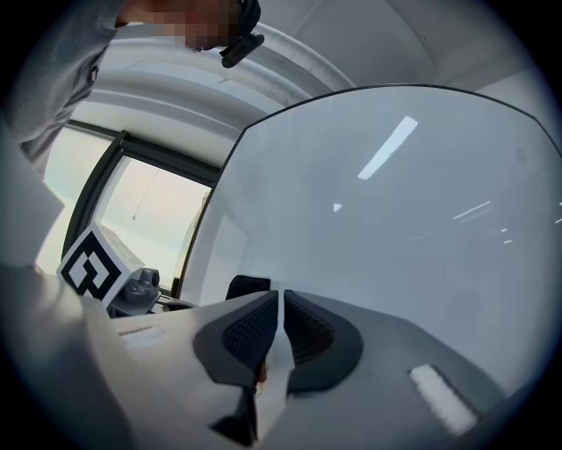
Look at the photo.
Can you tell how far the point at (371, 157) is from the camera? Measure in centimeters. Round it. About 16 cm.
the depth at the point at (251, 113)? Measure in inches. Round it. I'd estimate 25 in.
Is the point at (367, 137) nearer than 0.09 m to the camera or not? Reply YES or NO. NO
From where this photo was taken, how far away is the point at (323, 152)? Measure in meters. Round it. Somewhere near 0.21 m.
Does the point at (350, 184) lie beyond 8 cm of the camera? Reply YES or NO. YES
